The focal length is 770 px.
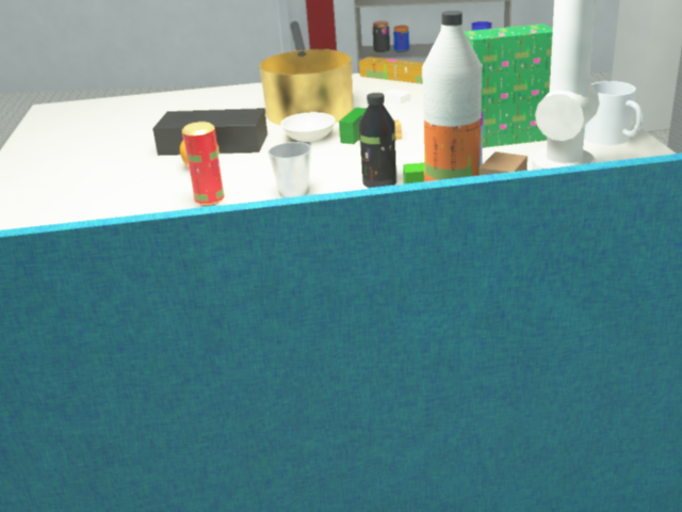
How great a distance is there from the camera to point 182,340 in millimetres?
1007

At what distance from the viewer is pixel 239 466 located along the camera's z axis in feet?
3.678

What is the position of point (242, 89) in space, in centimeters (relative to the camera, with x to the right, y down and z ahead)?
(-24.3, -41.2, 192.1)

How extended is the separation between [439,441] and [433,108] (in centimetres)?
49.5

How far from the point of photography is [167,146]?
1.544 metres

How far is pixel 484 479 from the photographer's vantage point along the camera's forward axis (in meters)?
1.198

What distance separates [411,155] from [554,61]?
0.336 m

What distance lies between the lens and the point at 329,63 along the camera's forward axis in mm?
1759

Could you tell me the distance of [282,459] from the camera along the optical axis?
112.5 cm

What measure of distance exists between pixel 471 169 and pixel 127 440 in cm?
64.1

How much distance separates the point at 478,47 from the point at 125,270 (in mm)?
777

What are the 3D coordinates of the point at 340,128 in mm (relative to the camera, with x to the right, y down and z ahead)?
(-1, -252, 1535)

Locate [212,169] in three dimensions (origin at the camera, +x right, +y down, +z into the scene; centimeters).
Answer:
(-21.5, -14.6, 130.4)

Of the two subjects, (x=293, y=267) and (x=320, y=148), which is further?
(x=320, y=148)

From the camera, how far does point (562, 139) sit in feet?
4.171

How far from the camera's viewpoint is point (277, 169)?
1309 mm

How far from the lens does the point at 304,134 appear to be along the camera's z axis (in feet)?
5.035

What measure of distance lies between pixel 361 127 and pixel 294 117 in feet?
1.120

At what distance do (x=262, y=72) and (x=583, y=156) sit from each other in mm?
698
